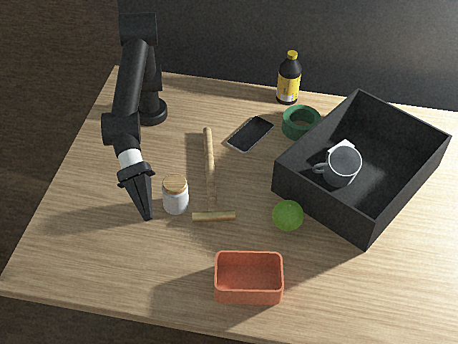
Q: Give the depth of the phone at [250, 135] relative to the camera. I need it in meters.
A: 1.63 m
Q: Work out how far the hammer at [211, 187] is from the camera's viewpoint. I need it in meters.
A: 1.47 m
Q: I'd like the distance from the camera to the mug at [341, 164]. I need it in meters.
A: 1.53 m
